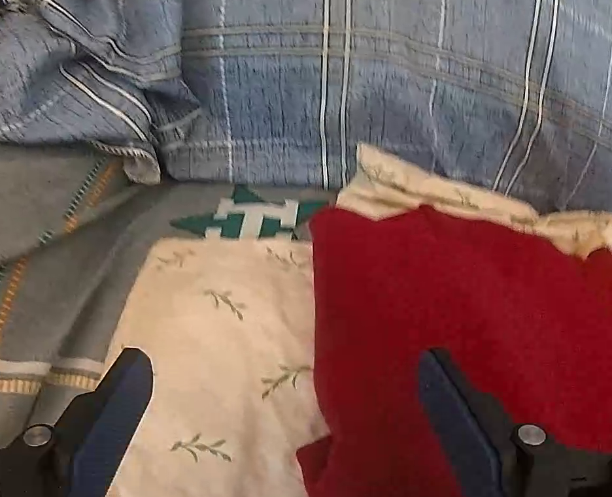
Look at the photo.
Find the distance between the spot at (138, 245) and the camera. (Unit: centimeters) It's about 23.8 cm away.
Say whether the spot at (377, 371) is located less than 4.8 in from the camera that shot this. no
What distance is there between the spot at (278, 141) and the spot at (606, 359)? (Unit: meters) Approximately 0.270 m.
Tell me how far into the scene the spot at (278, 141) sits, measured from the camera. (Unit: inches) Roughly 11.6 in from the viewpoint.
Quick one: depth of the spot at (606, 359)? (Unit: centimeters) The spot at (606, 359) sits about 17.9 cm away.
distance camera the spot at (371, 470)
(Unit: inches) Roughly 5.1 in.
